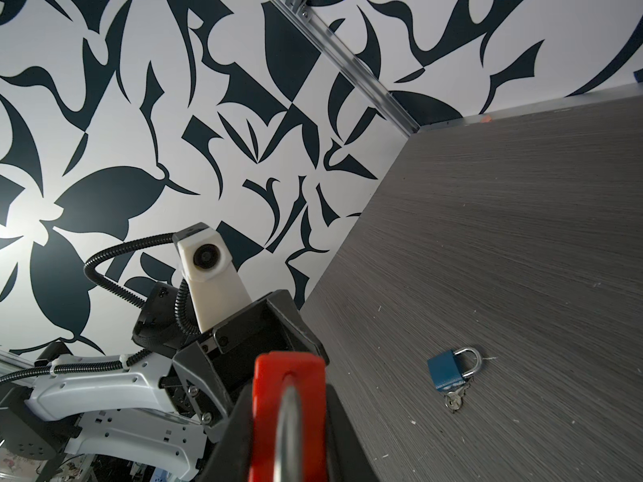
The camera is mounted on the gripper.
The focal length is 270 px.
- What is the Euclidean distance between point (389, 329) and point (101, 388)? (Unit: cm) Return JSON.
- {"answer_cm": 41.7}
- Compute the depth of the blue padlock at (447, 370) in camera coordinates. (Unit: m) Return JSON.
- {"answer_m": 0.349}
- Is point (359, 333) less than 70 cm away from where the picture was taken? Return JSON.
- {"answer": true}
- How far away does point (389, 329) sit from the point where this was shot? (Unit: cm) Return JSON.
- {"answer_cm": 46.5}
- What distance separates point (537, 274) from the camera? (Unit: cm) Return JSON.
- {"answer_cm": 34.5}
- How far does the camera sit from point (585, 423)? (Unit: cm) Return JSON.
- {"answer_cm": 25.7}
